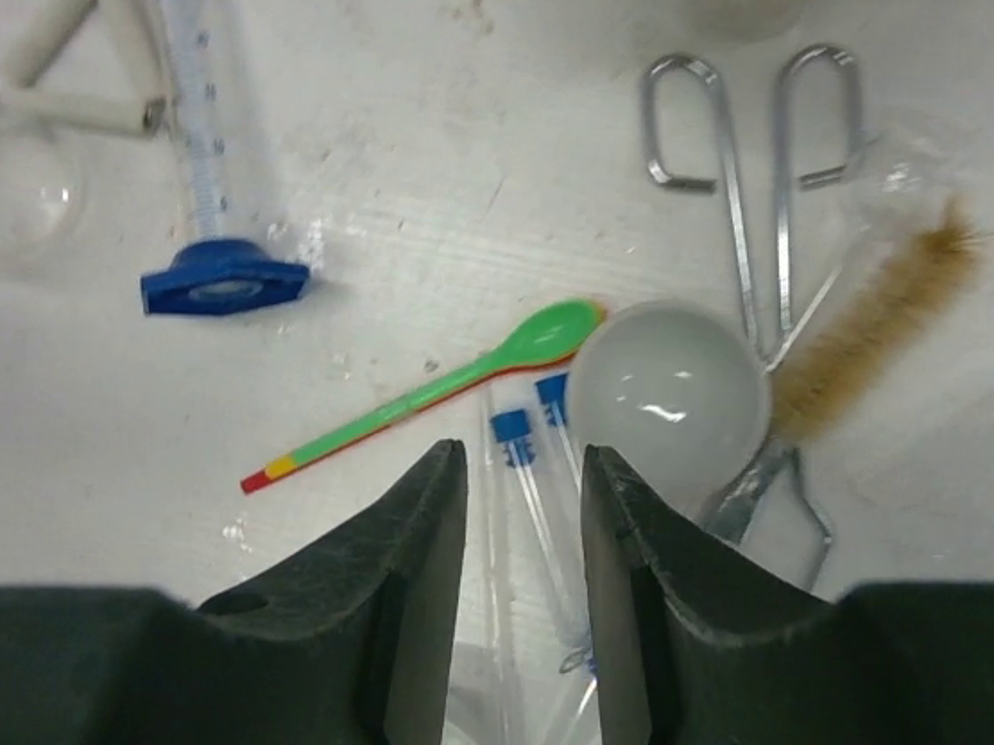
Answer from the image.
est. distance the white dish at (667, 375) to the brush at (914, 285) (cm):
9.1
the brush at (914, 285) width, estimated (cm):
2.5
